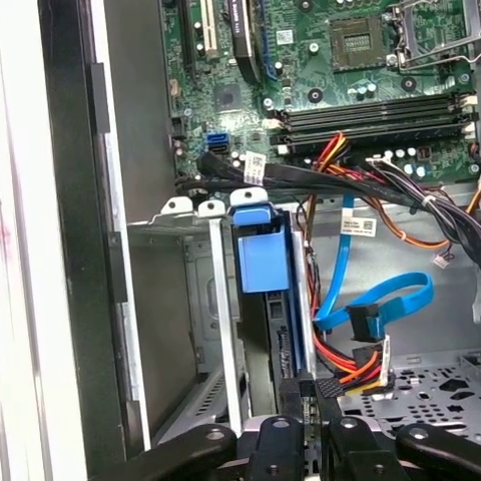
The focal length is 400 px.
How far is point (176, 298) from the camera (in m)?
0.30
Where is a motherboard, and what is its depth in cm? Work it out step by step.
Position in the image: (272, 77)
Opposite edges: (168, 91), (473, 91)
Size in pixels = 473 - 168 = 305 px
Actual size ~ 24.3 cm
Distance = focal length * actual size / size in pixels = 400 * 24.3 / 305 = 31.9 cm
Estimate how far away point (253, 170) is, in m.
0.25
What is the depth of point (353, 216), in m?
0.28
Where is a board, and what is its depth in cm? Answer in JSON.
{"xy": [297, 30], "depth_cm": 32.2}
